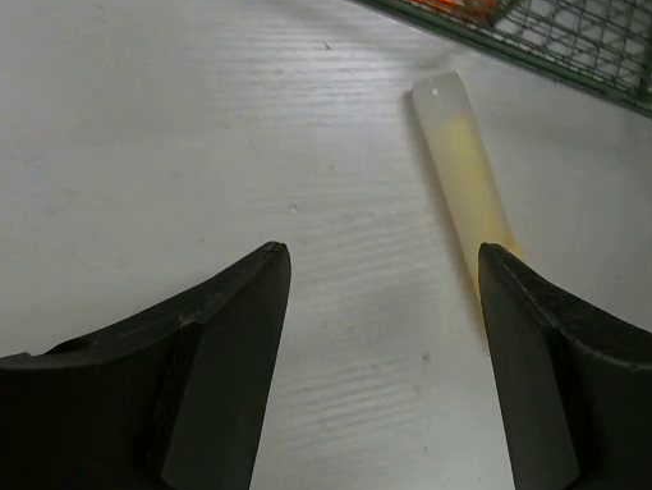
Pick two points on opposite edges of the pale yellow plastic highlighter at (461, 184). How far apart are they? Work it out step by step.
True size: about 2.4 cm
Opposite edges: (441, 191), (494, 174)
Size in the image = sqrt((494 - 441)^2 + (191 - 174)^2) = 56 px
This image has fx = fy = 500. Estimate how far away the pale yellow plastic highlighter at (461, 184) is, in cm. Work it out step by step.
Depth = focal length * true size / size in the image = 500 * 2.4 / 56 = 21.4 cm
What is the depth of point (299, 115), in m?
0.191
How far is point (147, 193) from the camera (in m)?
0.179
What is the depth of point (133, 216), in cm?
17.8
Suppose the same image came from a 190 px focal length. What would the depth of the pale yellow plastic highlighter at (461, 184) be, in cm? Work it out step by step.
Depth = focal length * true size / size in the image = 190 * 2.4 / 56 = 8.1 cm
